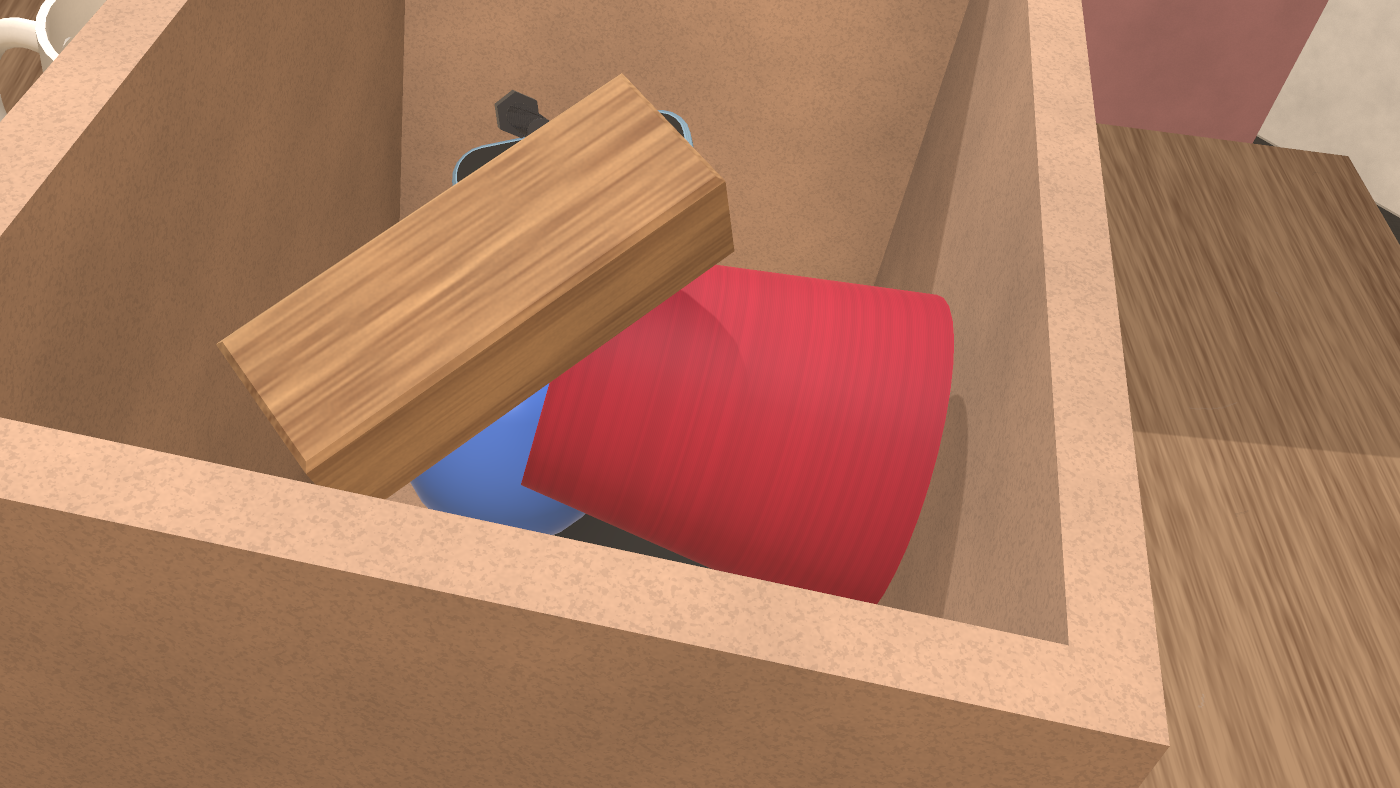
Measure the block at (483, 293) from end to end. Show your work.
Actual size ≈ 9.6 cm
Edge pixels: (280, 435), (693, 148)
Apparent size = √((693 - 280)² + (435 - 148)²) = 503 px
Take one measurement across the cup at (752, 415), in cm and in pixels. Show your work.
Actual size ≈ 8.0 cm
Edge pixels: (560, 375), (936, 455)
Apparent size = √((936 - 560)² + (455 - 375)²) = 384 px
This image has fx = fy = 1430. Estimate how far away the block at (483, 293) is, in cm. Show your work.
Depth = focal length · actual size / apparent size = 1430 · 9.6 / 503 = 27.3 cm
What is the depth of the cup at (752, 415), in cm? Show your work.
Depth = focal length · actual size / apparent size = 1430 · 8.0 / 384 = 29.8 cm
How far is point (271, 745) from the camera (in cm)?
22.8
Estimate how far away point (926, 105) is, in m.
0.46
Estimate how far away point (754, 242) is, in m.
0.51
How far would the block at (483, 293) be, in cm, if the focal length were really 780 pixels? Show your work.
Depth = focal length · actual size / apparent size = 780 · 9.6 / 503 = 14.9 cm
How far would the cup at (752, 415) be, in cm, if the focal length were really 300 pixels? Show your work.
Depth = focal length · actual size / apparent size = 300 · 8.0 / 384 = 6.2 cm
